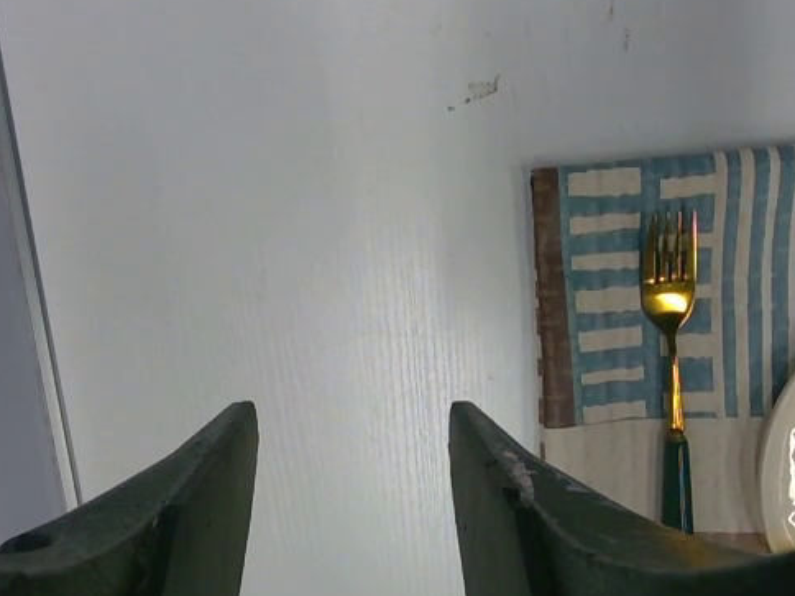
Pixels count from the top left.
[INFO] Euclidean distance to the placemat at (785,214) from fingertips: 0.246 m
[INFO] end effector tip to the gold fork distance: 0.217 m
